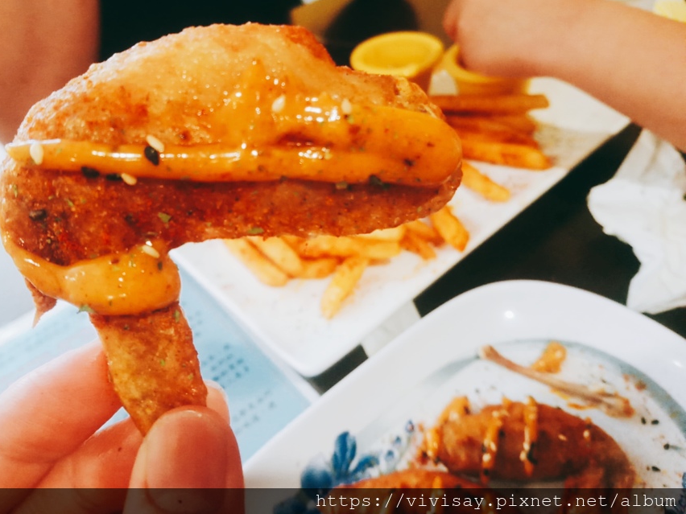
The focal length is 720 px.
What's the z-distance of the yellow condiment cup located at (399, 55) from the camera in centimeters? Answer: 49.1 centimetres
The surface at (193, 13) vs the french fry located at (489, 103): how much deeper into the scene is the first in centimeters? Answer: 9.8 centimetres
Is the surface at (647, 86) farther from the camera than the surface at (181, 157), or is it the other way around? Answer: The surface at (647, 86)
